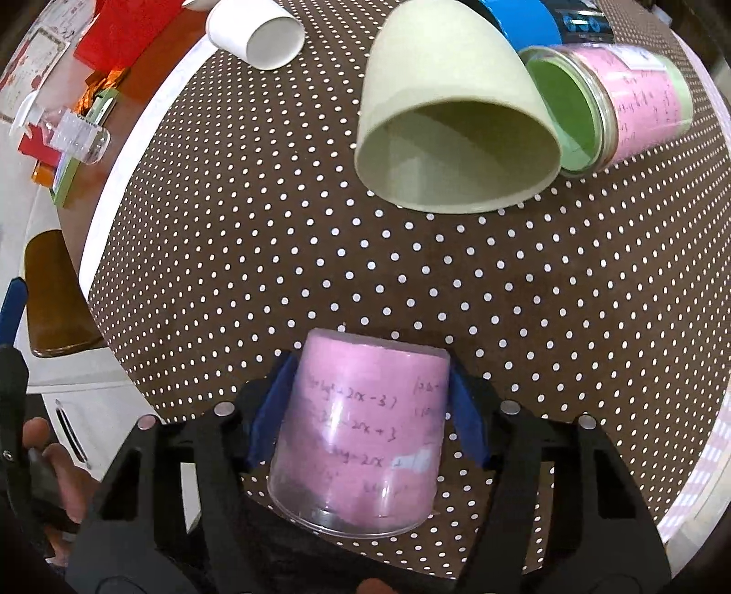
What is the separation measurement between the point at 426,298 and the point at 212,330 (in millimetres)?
119

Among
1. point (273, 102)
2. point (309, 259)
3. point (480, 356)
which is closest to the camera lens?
point (480, 356)

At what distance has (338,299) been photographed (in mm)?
130

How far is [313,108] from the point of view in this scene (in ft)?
0.491

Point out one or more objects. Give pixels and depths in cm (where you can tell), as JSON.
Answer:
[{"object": "pink clear-walled cup", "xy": [366, 434]}, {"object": "blue can", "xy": [543, 22]}, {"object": "white paper cup", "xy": [254, 31]}, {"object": "pale green cup", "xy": [452, 124]}, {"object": "brown dotted tablecloth", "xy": [457, 283], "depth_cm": 12.0}, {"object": "pink-and-green jar", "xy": [620, 101]}]

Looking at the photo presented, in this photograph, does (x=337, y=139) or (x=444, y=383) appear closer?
(x=444, y=383)

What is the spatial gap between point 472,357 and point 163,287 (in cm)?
19.5

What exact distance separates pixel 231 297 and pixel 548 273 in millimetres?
162

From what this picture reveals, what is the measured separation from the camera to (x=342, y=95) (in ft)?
0.480

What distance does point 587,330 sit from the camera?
10.2 cm

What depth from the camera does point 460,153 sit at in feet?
0.396

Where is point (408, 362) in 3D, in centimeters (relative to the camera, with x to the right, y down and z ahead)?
(1.3, 2.4, 8.2)

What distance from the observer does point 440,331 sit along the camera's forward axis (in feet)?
0.390

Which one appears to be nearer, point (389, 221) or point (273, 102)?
point (389, 221)

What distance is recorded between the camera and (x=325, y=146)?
0.143m

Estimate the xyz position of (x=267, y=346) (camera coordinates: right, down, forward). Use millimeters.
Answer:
(-50, 31, 135)

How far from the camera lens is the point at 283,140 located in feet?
0.494
